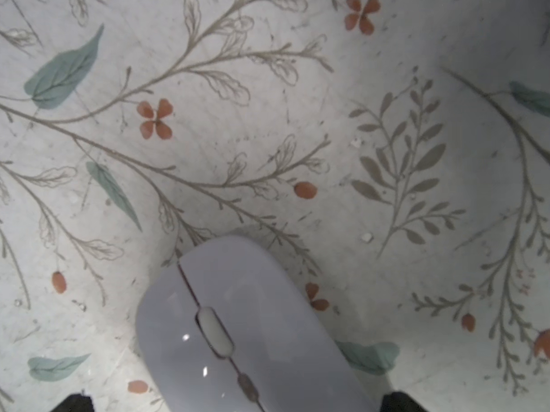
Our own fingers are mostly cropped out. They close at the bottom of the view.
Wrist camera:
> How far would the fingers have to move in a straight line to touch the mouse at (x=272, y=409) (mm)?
13 millimetres
